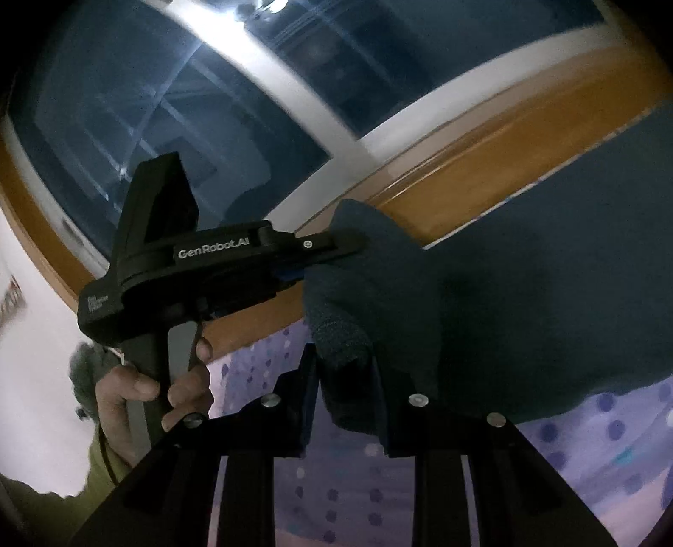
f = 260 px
Is the spot at pixel <268, 172> located more distant from the camera compared to the spot at pixel <322, 111>? Write 1 for yes and 0 for no. 1
What distance is the spot at pixel <224, 111> from the camera at? 28.6 centimeters
Let me know the depth of the spot at pixel <258, 186>. 36.2 centimeters
Estimate the camera's range to the spot at pixel <276, 192>. 36.6 centimeters
Along the viewing direction, how far away is the spot at pixel <360, 183>? 33.1 centimeters
Tell me the distance from the camera to the spot at pixel <246, 200>. 37.8 centimeters
How far would I have to move to get from the spot at pixel <224, 111> to the spot at pixel <276, 192> in a straight line? 14.9 centimeters
